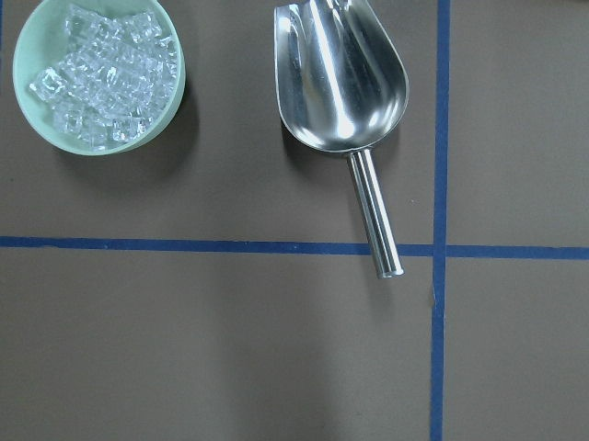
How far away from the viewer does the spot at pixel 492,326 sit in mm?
345
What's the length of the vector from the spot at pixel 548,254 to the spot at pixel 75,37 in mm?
418
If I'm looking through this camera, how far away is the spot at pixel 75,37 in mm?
342
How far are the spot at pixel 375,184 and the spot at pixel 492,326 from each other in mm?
156
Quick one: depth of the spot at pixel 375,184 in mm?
307
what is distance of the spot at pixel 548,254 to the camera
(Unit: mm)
341
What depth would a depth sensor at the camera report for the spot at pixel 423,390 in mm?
350
